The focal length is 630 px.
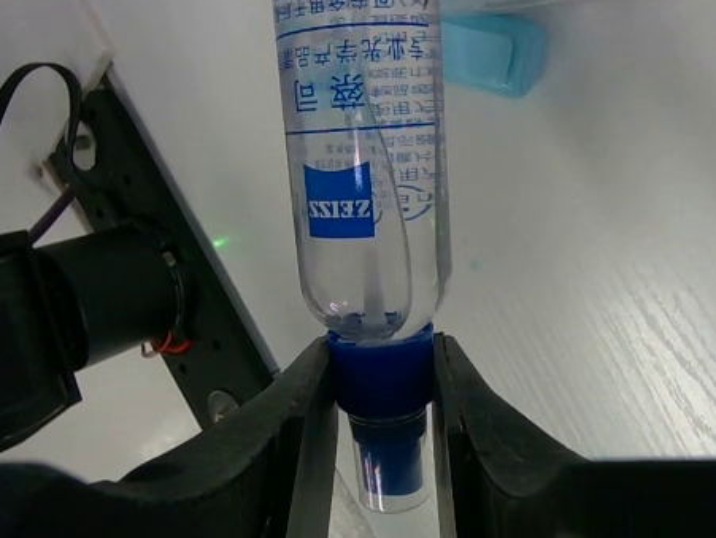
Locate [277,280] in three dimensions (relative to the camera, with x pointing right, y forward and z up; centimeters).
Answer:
(-3.8, 30.2, -0.5)

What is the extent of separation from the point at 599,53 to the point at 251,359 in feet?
0.716

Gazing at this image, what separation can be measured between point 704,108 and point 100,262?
25.4 cm

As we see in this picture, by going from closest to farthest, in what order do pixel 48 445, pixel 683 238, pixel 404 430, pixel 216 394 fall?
pixel 404 430, pixel 683 238, pixel 216 394, pixel 48 445

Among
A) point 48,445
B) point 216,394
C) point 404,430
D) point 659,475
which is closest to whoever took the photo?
point 659,475

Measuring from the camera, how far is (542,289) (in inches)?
8.48

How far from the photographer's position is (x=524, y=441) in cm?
8.2

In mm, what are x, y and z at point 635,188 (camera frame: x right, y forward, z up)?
(85, 185, 25)

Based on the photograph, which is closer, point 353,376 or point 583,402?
point 353,376

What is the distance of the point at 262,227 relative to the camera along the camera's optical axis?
0.297 m

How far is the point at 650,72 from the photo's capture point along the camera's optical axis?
0.566 feet

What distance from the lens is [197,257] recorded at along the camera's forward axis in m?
0.324

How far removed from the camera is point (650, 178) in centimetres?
18.1

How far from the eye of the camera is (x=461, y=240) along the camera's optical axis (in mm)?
231

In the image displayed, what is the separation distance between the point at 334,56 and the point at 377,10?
0.011 meters

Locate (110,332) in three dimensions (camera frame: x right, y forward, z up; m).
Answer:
(-0.112, 0.294, -0.029)

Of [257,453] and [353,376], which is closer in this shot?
[257,453]

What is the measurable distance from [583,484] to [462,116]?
0.195 m

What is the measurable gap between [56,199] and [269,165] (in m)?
0.199

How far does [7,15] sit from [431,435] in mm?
375

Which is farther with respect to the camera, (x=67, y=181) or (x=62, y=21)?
(x=67, y=181)

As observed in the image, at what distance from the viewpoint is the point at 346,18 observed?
0.348ft

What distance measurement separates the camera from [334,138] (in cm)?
11.2
